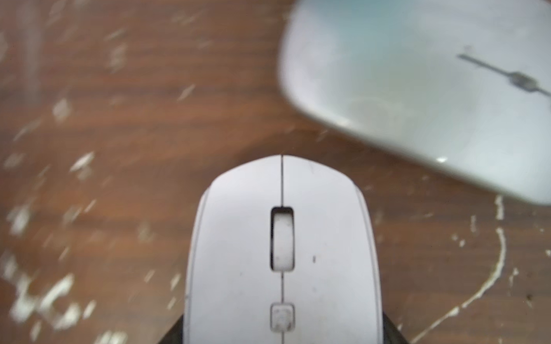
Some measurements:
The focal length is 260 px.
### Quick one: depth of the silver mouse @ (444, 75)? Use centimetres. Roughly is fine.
Seen from the camera, the silver mouse @ (444, 75) lies at a depth of 8 cm.

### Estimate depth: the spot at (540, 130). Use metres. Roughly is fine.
The z-distance from the camera to the spot at (540, 130) is 0.08 m.

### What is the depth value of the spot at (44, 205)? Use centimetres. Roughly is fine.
The z-distance from the camera to the spot at (44, 205) is 10 cm.

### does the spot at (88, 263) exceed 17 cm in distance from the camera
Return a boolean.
false

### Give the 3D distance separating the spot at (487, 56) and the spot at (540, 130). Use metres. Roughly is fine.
The actual distance between the spot at (487, 56) and the spot at (540, 130) is close to 0.03 m.

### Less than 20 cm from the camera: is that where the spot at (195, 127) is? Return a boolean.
true

